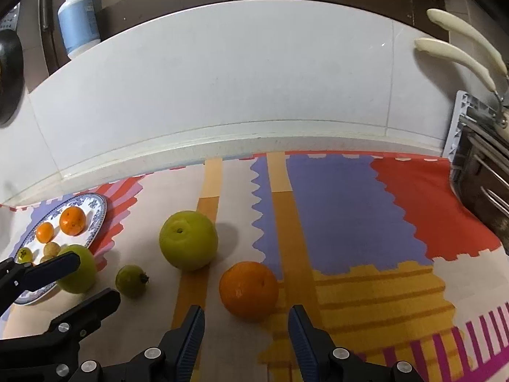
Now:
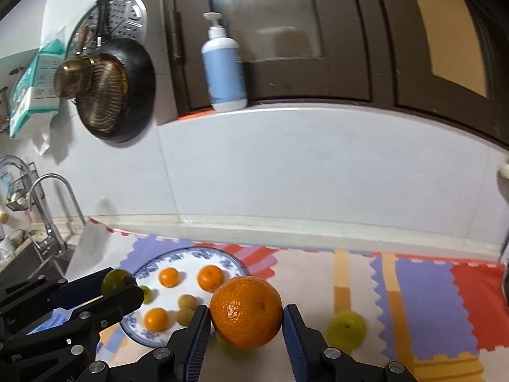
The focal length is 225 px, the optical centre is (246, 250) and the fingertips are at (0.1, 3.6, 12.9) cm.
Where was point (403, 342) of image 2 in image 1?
[295, 250]
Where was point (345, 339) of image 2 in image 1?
[177, 247]
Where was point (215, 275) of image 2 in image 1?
[73, 215]
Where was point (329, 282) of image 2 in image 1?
[196, 195]
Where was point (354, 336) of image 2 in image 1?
[189, 241]
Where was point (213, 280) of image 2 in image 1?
[71, 221]
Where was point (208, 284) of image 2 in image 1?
[68, 227]
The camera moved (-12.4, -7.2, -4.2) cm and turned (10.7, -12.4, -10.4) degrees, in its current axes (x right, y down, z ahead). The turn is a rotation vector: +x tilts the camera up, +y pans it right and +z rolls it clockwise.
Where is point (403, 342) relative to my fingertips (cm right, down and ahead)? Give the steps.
Match in image 1: (295, 250)
Lens distortion: too large to triangulate
Depth by eye ≈ 22.1 cm
Right of the camera ≈ 20.4 cm
Down from the camera ≈ 12.0 cm
From the fingertips = (right, down, depth) - fingertips = (20.4, 12.0, 22.1) - (0.1, 3.6, 12.9) = (20.3, 8.4, 9.2) cm
Between the fingers? no
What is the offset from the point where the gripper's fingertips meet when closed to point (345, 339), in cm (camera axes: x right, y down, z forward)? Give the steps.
Match in image 1: (177, 247)
Lens distortion: too large to triangulate
Depth by eye ≈ 21.3 cm
Right of the camera ≈ 10.7 cm
Down from the camera ≈ 9.7 cm
From the fingertips = (right, down, depth) - fingertips = (10.7, 9.7, 21.3) - (0.1, 3.6, 12.9) = (10.6, 6.1, 8.4) cm
Between the fingers? no
